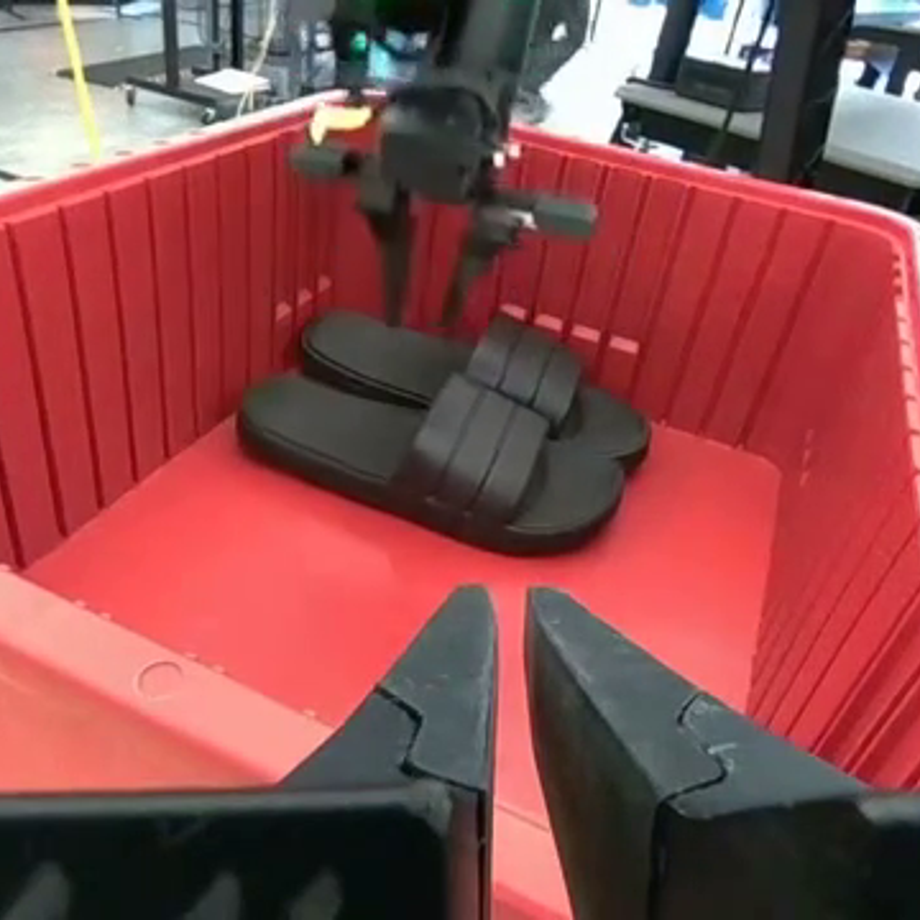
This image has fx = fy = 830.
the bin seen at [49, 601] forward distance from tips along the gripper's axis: 7.5 cm.
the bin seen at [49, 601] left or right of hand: Left.
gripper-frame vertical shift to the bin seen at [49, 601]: 4.0 cm down.
